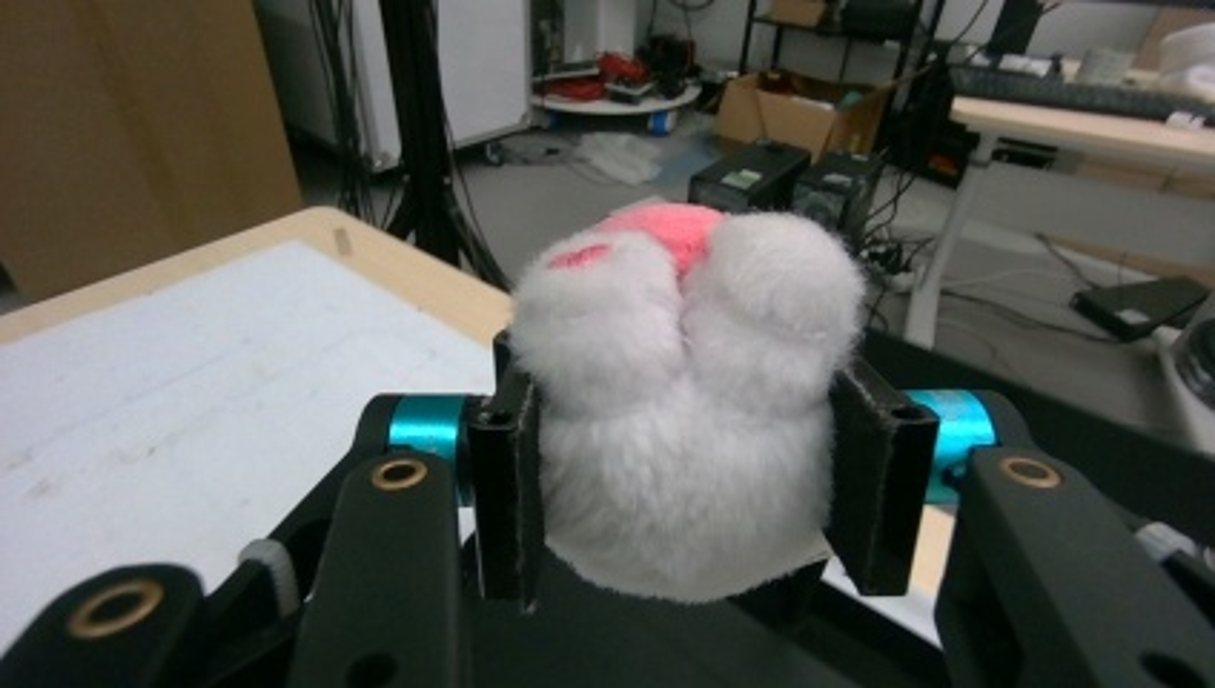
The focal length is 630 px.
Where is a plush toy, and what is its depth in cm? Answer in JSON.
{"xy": [686, 328], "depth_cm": 8.9}
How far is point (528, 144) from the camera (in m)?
2.635
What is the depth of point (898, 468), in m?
0.076
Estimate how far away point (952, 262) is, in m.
1.982
